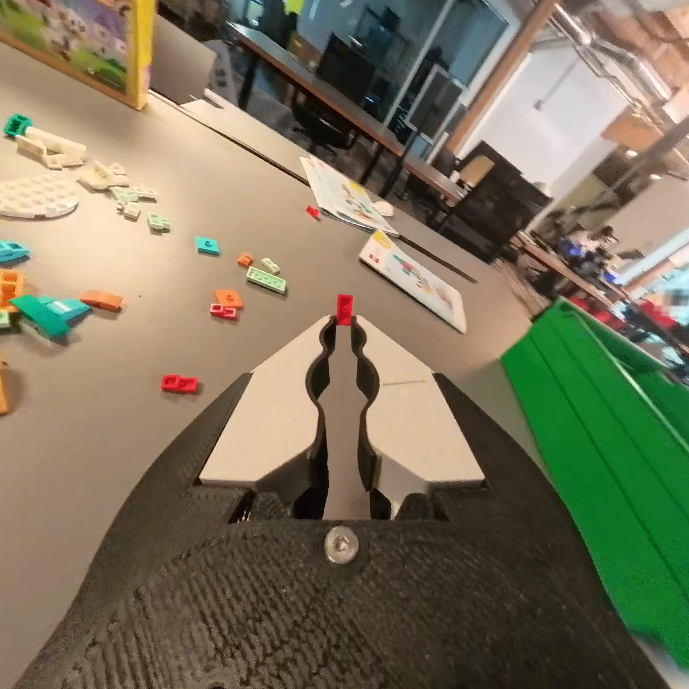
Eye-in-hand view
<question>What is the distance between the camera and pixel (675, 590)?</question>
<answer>Close to 17.9 cm.</answer>
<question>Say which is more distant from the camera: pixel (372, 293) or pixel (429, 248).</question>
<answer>Pixel (429, 248) is the farther one.</answer>
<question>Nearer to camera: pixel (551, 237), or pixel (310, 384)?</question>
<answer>It's pixel (310, 384).</answer>
